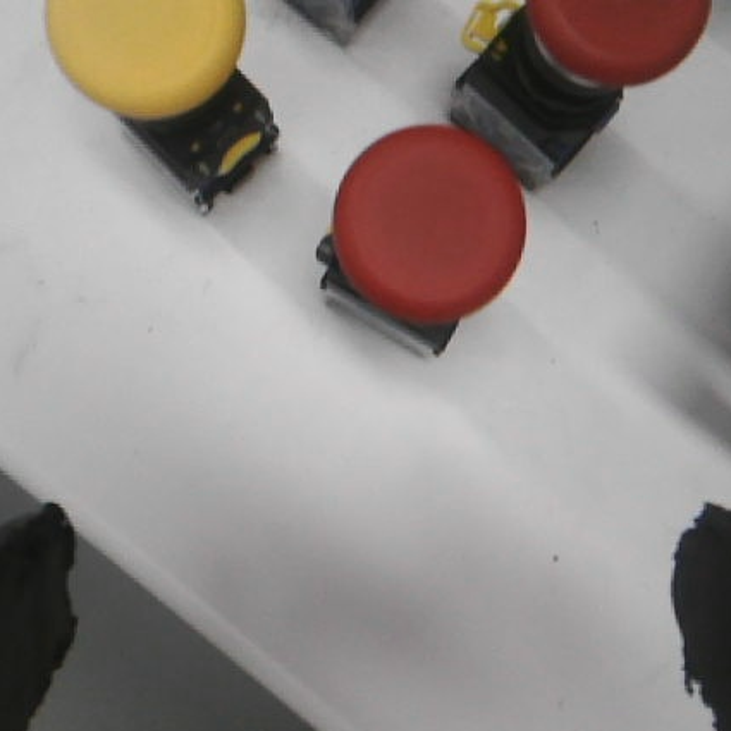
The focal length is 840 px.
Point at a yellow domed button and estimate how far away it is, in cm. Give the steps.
Position in the image: (147, 59)
Edge pixels: (57, 60), (238, 60)
Apparent span = 238 − 57 = 181 px
True span ≈ 3.4 cm
Distance from the camera = focal length × true span ÷ apparent span = 840 × 3.4 ÷ 181 = 15.8 cm
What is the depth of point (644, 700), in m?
0.23
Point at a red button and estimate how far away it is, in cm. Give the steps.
Position in the image: (429, 222)
Edge pixels: (386, 311), (473, 135)
Apparent span = √((473 − 386)² + (311 − 135)²) = 196 px
True span ≈ 3.9 cm
Distance from the camera = focal length × true span ÷ apparent span = 840 × 3.9 ÷ 196 = 16.7 cm
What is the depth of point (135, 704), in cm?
92.4
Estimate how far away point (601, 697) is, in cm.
23.0
